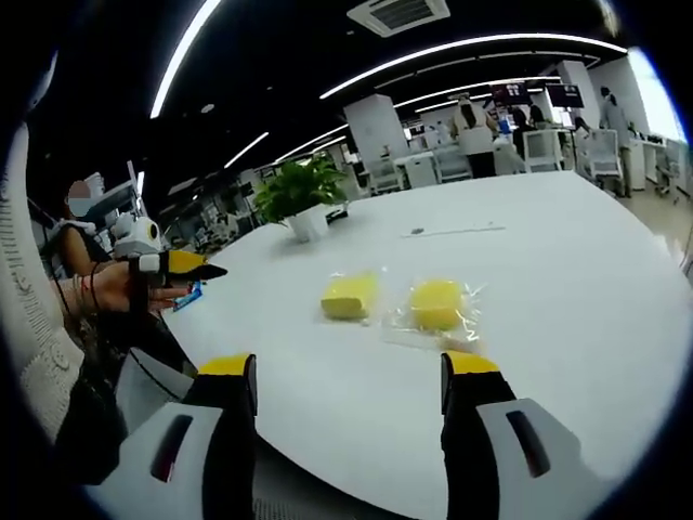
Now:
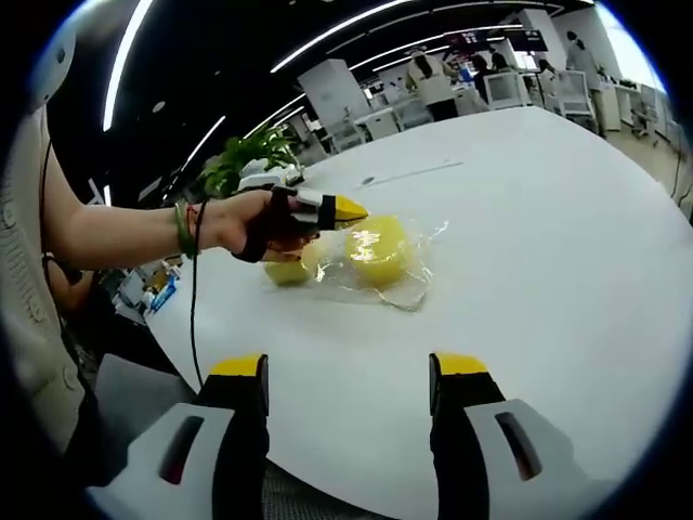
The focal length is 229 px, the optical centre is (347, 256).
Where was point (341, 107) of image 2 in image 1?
[381, 145]
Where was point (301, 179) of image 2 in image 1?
[345, 214]
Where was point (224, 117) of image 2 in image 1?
[267, 134]
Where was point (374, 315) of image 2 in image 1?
[427, 357]
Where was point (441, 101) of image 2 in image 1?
[480, 153]
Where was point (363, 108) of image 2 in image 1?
[402, 149]
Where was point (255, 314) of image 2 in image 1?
[302, 340]
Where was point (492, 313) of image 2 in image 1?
[522, 363]
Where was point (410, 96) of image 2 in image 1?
[450, 144]
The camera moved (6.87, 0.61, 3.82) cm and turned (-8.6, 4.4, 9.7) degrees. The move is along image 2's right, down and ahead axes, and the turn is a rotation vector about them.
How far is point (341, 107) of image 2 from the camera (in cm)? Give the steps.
Same point in image 1: (381, 145)
Lens distortion: too large to triangulate
Depth by eye ≈ 463.3 cm
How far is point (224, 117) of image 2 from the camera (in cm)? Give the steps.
Same point in image 1: (267, 134)
Lens distortion: too large to triangulate
Depth by eye ≈ 424.3 cm
